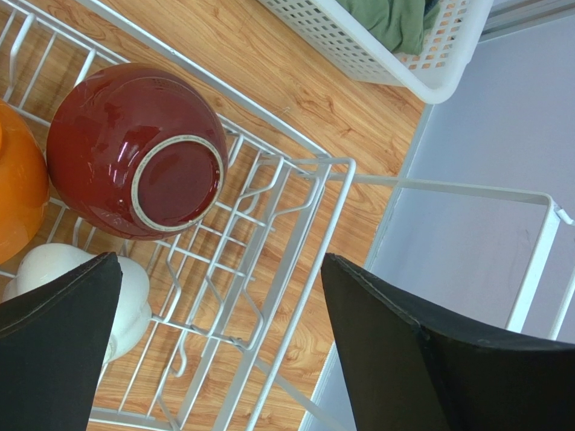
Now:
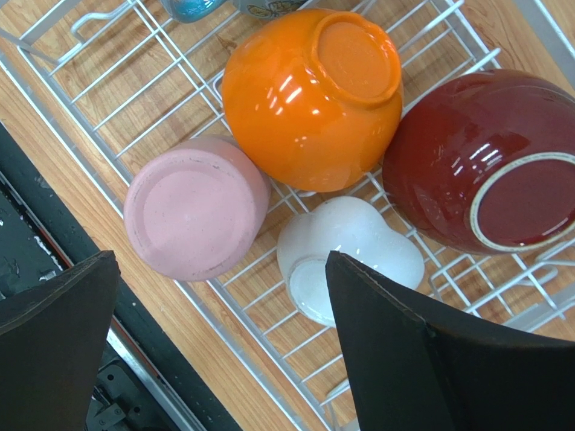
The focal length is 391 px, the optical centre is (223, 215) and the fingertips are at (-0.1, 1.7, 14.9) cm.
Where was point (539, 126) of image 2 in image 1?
[160, 114]
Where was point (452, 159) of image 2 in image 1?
[105, 167]
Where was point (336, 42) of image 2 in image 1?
out of view
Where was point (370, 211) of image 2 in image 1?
[68, 249]
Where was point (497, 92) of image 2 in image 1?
[117, 92]
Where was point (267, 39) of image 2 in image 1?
out of view
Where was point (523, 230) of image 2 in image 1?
[188, 206]
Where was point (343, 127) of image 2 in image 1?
out of view
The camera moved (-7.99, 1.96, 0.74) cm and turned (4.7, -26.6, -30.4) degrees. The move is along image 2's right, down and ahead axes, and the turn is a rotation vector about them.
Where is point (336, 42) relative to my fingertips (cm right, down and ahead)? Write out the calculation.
In image 1: out of view, so can't triangulate
Estimated depth ≈ 20.8 cm
Right of the camera = (x - centre x) * depth / focal length = (336 - 223) * 20.8 / 391 = 6.0 cm
Down from the camera = (y - centre y) * depth / focal length = (42 - 215) * 20.8 / 391 = -9.2 cm
From the fingertips = (right, down, depth) - fingertips = (6.0, -9.2, 20.8) - (-0.1, 1.7, 14.9) = (6.1, -10.9, 5.9) cm
Would the fingertips close on that exact spot? no
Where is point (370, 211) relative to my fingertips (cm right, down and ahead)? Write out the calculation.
In image 1: (68, 249)
Lens distortion: small
With the camera's turn undone = (68, 249) rotated by (-4.7, 26.6, 30.4) degrees = (245, 245)
Parallax in x = 245 - 370 = -125 px
Pixels from centre = 245 - 223 = 22 px
Depth = (focal length * move right - pixels from centre * move ahead) / parallax = (391 * (-7.99) - 22 * 0.74) / (-125) = (-3124.09 - 16.28) / (-125) = -3140.37 / (-125) = 25.1 cm
Right of the camera = (x - centre x) * depth / focal length = (370 - 223) * 25.1 / 391 = 9.4 cm
Down from the camera = (y - centre y) * depth / focal length = (211 - 215) * 25.1 / 391 = -0.3 cm
From the fingertips = (right, down, depth) - fingertips = (9.4, -0.3, 25.1) - (-0.1, 1.7, 14.9) = (9.5, -2.0, 10.2) cm
Would the fingertips close on that exact spot? no
